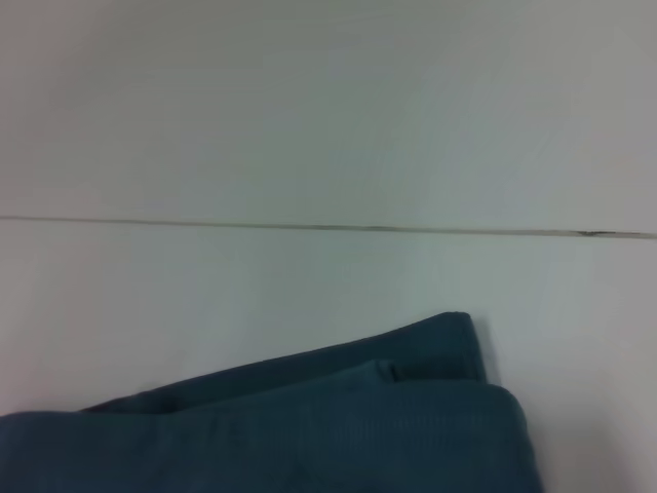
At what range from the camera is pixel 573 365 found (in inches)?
10.26

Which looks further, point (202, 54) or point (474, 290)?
point (202, 54)

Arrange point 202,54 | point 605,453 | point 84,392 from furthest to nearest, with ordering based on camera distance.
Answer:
1. point 202,54
2. point 84,392
3. point 605,453

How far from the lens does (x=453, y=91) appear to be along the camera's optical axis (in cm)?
40.1

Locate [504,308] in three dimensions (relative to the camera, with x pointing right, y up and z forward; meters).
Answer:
(0.078, -0.027, 0.288)

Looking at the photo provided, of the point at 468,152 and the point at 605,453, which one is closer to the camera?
the point at 605,453

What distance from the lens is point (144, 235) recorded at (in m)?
0.405

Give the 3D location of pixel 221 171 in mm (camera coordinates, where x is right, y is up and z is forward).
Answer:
(-77, 53, 423)

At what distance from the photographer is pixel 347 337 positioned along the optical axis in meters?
0.303

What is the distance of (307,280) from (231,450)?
99 millimetres

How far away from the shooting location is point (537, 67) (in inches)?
15.37

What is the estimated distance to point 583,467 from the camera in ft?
0.763

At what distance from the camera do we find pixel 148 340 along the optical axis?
1.130 ft

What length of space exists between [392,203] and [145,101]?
268mm

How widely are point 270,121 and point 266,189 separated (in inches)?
2.77

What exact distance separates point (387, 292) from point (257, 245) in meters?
0.092

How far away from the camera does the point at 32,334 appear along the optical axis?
0.378m

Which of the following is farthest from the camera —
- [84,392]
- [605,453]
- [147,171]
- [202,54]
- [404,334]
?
[202,54]

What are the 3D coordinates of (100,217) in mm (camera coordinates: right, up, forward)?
(-162, 22, 432)

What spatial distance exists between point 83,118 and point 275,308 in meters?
0.305

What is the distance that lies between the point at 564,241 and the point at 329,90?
8.42 inches

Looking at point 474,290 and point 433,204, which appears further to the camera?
point 433,204

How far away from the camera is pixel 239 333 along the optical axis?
1.073 ft
